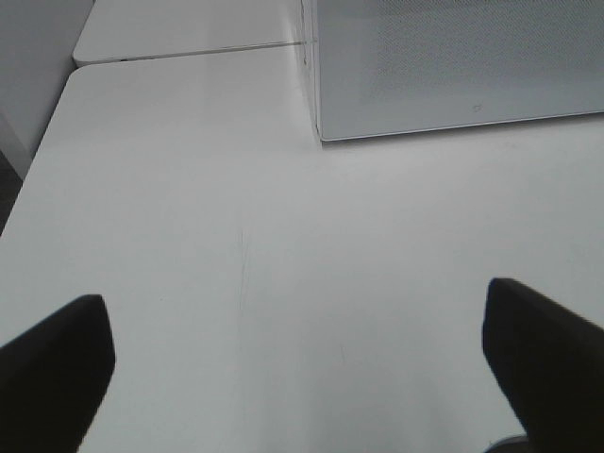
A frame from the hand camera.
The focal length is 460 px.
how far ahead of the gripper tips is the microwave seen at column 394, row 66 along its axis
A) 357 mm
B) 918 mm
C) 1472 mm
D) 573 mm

A

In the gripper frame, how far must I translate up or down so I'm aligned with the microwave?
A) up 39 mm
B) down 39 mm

A

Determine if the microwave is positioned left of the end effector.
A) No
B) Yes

A

